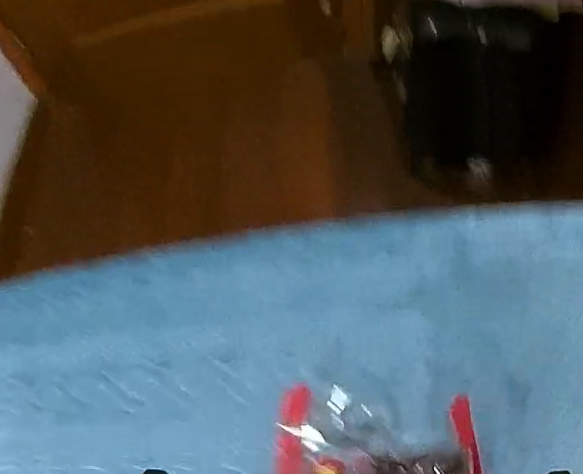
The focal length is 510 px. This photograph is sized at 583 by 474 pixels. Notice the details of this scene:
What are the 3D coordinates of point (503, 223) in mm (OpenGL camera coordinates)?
(103, 9, -237)

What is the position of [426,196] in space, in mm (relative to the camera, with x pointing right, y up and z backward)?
(273, 89, -1032)

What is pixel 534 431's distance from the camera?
18.8 cm

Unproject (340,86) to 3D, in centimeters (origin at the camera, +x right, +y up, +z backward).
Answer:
(10.9, 36.7, -119.9)

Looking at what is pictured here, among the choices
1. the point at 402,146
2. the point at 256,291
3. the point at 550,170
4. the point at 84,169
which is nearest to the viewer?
the point at 256,291

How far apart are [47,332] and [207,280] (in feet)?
0.308

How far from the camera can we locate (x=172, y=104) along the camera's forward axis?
49.89 inches

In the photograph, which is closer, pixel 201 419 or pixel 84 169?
pixel 201 419

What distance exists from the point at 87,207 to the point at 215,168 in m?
0.325

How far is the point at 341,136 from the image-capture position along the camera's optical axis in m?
1.129

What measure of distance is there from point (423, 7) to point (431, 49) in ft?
0.232

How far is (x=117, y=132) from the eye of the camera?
1260 millimetres

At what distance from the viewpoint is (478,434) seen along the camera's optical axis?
0.192 metres

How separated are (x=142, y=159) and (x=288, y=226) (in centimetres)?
42.1

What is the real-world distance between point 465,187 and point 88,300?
2.998ft

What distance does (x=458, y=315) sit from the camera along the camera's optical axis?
21.8 cm

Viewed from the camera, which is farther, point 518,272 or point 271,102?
point 271,102

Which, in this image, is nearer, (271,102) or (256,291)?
(256,291)

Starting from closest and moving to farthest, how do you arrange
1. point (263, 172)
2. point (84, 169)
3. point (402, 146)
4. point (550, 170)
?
1. point (550, 170)
2. point (402, 146)
3. point (263, 172)
4. point (84, 169)

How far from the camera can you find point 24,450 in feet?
0.726

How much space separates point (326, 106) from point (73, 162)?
65.0 cm

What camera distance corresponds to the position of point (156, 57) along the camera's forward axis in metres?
1.255

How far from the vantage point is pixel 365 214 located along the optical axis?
1.031 m
